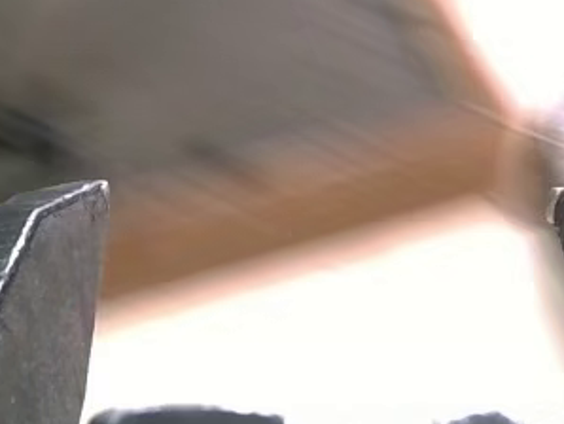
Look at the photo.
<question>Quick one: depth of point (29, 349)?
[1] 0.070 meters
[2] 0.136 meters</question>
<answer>[1] 0.070 meters</answer>
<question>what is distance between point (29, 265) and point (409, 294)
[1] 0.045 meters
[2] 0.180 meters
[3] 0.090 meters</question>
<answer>[2] 0.180 meters</answer>
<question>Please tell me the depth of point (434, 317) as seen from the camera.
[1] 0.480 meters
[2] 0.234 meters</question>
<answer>[2] 0.234 meters</answer>
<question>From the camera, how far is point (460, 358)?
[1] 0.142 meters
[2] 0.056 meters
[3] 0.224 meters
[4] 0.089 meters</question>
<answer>[3] 0.224 meters</answer>
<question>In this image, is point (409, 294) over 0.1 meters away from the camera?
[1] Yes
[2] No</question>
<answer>[1] Yes</answer>
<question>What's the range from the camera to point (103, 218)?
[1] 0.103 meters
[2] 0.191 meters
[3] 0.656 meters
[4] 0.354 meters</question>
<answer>[1] 0.103 meters</answer>
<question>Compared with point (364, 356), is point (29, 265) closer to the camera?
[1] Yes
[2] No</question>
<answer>[1] Yes</answer>
